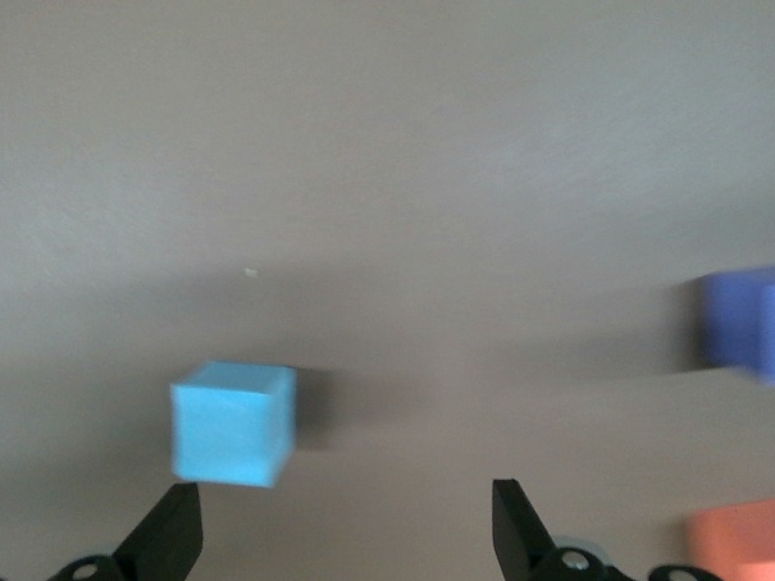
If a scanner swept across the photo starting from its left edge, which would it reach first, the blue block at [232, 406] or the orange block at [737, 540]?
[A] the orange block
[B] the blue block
[B] the blue block
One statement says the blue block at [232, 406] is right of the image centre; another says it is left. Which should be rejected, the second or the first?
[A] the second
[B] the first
[B] the first
